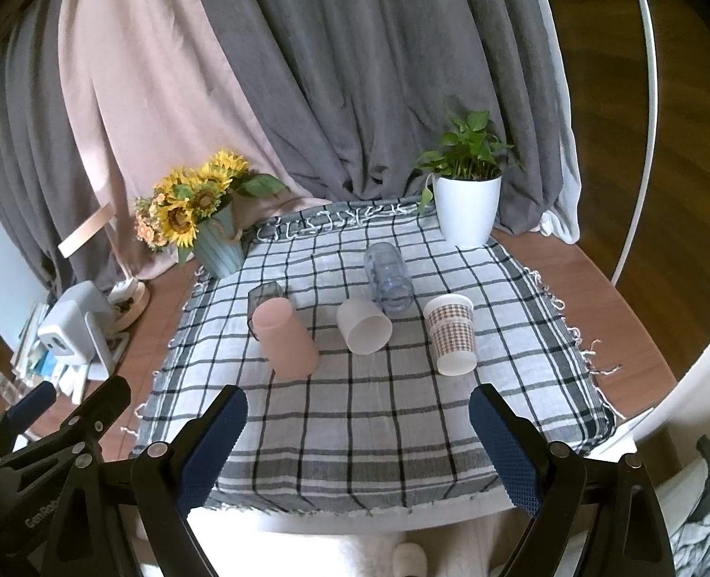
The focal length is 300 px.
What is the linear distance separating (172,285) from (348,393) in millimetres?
602

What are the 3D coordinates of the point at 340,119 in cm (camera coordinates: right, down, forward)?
(-3.2, -36.6, 57.1)

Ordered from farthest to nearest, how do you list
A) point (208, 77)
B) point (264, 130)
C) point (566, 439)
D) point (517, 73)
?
point (264, 130), point (208, 77), point (517, 73), point (566, 439)

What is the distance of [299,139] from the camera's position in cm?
59.6

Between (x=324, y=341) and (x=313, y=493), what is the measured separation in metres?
0.233

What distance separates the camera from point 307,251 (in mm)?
672

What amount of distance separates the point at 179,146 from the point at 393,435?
0.745 m

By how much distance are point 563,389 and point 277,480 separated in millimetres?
387

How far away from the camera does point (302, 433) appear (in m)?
0.342

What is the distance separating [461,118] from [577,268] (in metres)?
0.391

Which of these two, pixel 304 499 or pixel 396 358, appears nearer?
pixel 304 499

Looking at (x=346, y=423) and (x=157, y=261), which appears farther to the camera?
(x=157, y=261)

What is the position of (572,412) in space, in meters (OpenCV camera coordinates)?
(0.280, 0.154, 0.281)

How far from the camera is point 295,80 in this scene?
0.510 meters

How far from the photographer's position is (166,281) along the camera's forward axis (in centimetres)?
72.0

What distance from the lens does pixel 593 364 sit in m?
0.325

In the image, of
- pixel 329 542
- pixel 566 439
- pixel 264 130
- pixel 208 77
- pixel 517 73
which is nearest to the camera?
pixel 566 439

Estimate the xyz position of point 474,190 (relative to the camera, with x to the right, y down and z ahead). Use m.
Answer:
(0.213, -0.178, 0.483)

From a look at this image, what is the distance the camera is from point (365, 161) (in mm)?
669

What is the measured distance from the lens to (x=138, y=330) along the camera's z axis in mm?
578

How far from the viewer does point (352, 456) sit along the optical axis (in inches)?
12.13

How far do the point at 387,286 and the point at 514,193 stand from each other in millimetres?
394

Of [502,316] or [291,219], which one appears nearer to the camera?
[502,316]
